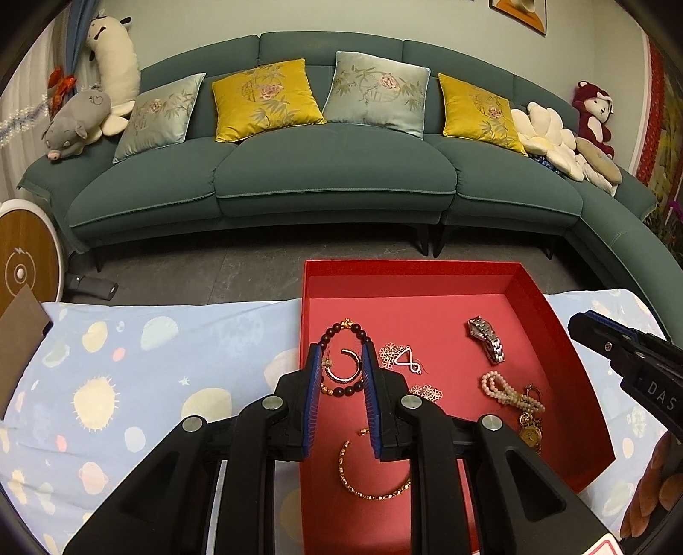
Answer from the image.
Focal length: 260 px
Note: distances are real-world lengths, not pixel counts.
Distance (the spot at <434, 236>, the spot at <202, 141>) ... 95 centimetres.
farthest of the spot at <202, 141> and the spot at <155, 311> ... The spot at <202, 141>.
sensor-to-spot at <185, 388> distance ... 18 centimetres.
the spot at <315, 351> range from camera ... 11 centimetres.
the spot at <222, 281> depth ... 82 centimetres.
